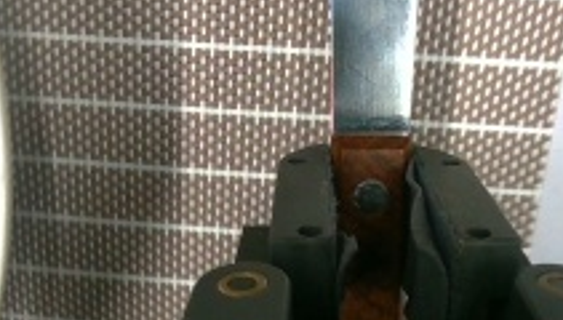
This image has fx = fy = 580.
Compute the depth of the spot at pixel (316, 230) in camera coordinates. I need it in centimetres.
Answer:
Maybe 7.9 cm.
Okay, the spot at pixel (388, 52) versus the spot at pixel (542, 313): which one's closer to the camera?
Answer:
The spot at pixel (542, 313), it seems.
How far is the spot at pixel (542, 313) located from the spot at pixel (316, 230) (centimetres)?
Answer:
That's roughly 3.1 cm.
